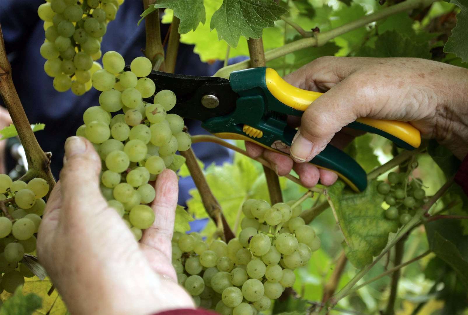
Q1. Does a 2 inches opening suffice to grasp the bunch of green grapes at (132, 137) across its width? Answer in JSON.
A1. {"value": false}

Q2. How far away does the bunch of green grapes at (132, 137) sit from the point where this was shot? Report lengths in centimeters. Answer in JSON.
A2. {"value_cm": 38.9}

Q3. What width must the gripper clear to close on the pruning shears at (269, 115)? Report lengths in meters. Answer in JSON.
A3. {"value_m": 0.052}

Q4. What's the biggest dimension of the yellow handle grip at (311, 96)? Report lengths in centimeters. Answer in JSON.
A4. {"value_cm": 11.2}

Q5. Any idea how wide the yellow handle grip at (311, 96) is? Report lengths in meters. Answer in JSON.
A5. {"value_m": 0.017}

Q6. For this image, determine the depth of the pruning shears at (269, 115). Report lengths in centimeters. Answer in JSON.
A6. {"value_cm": 47.1}

